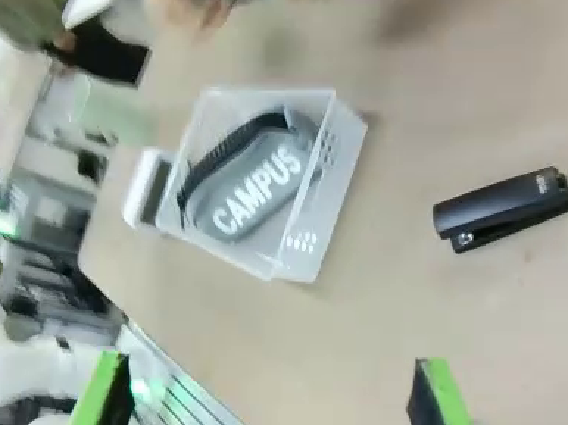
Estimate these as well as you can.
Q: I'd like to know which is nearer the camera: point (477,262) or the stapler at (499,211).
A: stapler at (499,211)
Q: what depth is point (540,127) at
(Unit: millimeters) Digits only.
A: 443
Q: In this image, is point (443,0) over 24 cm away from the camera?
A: Yes
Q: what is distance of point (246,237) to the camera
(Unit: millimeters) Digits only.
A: 688
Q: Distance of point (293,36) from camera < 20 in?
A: No
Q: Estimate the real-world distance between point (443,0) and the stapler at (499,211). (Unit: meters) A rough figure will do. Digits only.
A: 0.30
